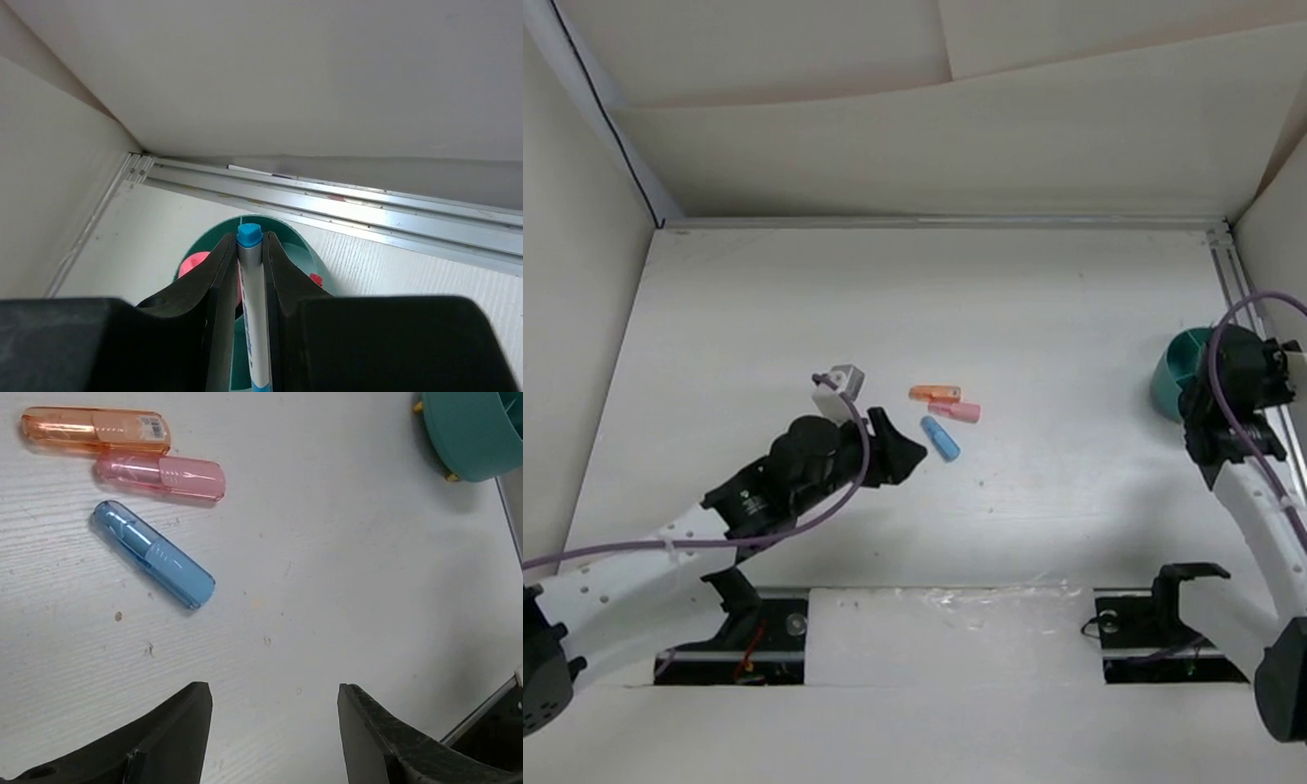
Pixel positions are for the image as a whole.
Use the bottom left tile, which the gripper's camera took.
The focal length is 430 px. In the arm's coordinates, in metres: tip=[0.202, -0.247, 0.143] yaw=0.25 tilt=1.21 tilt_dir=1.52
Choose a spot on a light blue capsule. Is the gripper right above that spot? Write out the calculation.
Light blue capsule: pixel (151, 568)
Going straight down, the gripper lands at: (142, 712)
Error right in the image ~ -0.005 m, ignoring height (the point only appears right of the landing spot because of the viewpoint)
Error up in the image ~ 0.087 m
Image right, in the arm's axes = (cos(yaw), sin(yaw)) = (cos(0.25), sin(0.25)) = (0.969, 0.247)
Image up, in the arm's axes = (-sin(yaw), cos(yaw)) = (-0.247, 0.969)
Move = error right * image right + error up * image up = -0.005 * (0.969, 0.247) + 0.087 * (-0.247, 0.969) = (-0.026, 0.083) m
Goal = tip + move = (0.202, -0.247) + (-0.026, 0.083) = (0.176, -0.164) m
Distance to move = sqrt((-0.026)**2 + 0.083**2) = 0.087 m
Lined up (within 0.02 m)? 0.087 >= 0.02, so no
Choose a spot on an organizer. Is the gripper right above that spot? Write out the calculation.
Organizer: pixel (478, 426)
Going straight down, the gripper lands at: (142, 712)
Error right in the image ~ 0.302 m
Error up in the image ~ 0.296 m
Image right, in the arm's axes = (cos(yaw), sin(yaw)) = (cos(0.25), sin(0.25)) = (0.969, 0.247)
Image up, in the arm's axes = (-sin(yaw), cos(yaw)) = (-0.247, 0.969)
Move = error right * image right + error up * image up = 0.302 * (0.969, 0.247) + 0.296 * (-0.247, 0.969) = (0.220, 0.361) m
Goal = tip + move = (0.202, -0.247) + (0.220, 0.361) = (0.422, 0.114) m
Distance to move = sqrt(0.220**2 + 0.361**2) = 0.423 m
Lined up (within 0.02 m)? 0.423 >= 0.02, so no
